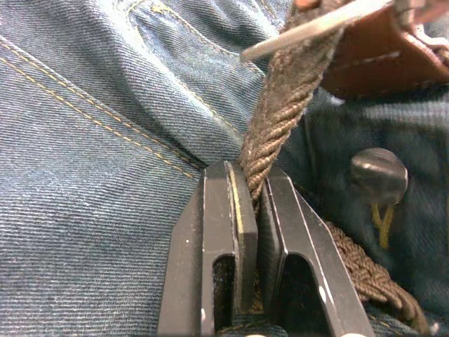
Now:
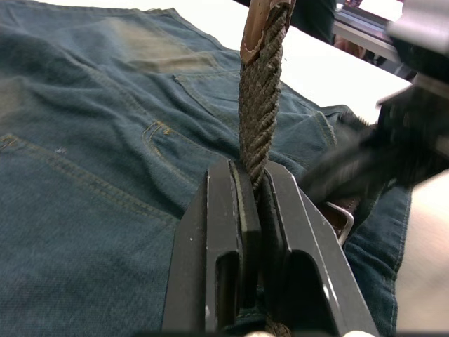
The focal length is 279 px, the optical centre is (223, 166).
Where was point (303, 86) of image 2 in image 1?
out of view
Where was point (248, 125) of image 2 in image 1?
on the gripper
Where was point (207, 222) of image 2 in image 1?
on the gripper
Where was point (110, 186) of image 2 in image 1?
[72, 86]
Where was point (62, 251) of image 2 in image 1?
out of view
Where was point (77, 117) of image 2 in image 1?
out of view
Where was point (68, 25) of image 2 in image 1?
out of view
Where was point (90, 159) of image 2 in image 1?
[41, 38]
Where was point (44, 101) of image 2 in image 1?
out of view
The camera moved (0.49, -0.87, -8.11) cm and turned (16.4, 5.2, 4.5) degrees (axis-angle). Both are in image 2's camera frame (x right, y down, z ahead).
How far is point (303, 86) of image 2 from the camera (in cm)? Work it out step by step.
Same point in image 1: out of view, so can't triangulate
Depth by eye ≈ 44.4 cm
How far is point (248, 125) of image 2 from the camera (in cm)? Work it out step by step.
Same point in image 1: it moves with the camera, so can't triangulate
Depth by eye ≈ 8.3 cm
